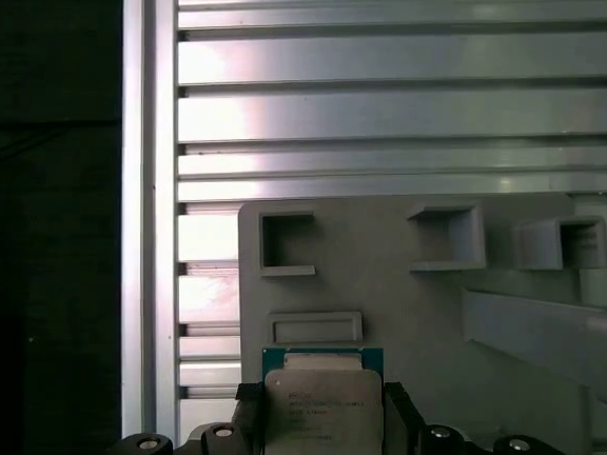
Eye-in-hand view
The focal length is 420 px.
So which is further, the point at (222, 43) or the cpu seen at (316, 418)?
the point at (222, 43)
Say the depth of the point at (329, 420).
14.8 cm
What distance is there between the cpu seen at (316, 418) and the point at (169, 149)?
20.2 cm
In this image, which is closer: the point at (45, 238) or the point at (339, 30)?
the point at (339, 30)
